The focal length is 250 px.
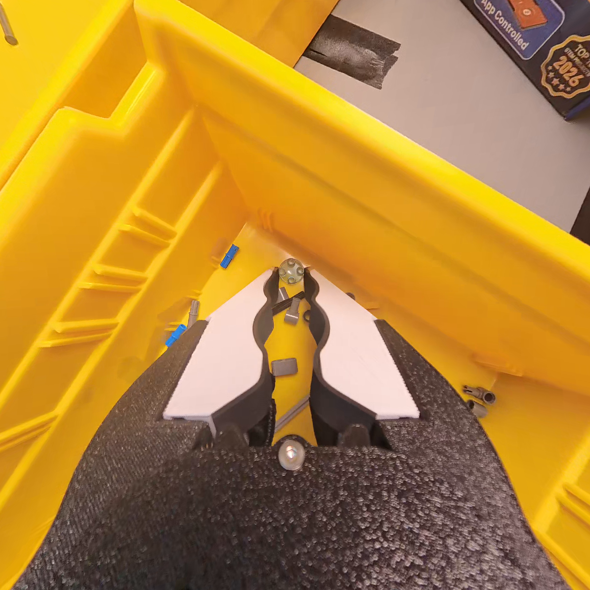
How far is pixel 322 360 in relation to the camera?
0.256 ft

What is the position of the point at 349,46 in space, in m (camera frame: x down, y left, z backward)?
(-0.162, -0.036, -0.162)

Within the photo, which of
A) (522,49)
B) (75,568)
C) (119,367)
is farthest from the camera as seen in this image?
(522,49)

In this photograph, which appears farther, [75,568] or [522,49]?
[522,49]

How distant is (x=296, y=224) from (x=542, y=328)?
10.5 cm

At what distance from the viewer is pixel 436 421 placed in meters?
0.062

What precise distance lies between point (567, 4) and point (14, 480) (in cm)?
34.2

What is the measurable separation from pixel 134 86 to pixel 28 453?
146 millimetres

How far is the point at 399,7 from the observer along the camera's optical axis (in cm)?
16.2

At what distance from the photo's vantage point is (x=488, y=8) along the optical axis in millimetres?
151

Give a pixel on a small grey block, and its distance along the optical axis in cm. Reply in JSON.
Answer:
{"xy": [284, 366], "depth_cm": 14.5}

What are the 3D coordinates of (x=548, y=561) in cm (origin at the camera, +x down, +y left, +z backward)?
(4.5, -4.3, -4.2)

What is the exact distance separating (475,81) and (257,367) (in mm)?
221

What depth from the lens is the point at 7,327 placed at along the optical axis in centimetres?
7.0

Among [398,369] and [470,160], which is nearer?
[398,369]

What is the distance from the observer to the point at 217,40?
0.058 meters

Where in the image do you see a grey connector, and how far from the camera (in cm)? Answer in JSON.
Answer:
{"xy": [291, 314], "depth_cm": 14.7}

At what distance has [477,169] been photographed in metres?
0.158

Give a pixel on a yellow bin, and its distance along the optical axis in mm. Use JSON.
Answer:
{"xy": [351, 178], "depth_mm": 72}

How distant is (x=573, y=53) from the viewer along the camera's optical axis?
0.441 feet
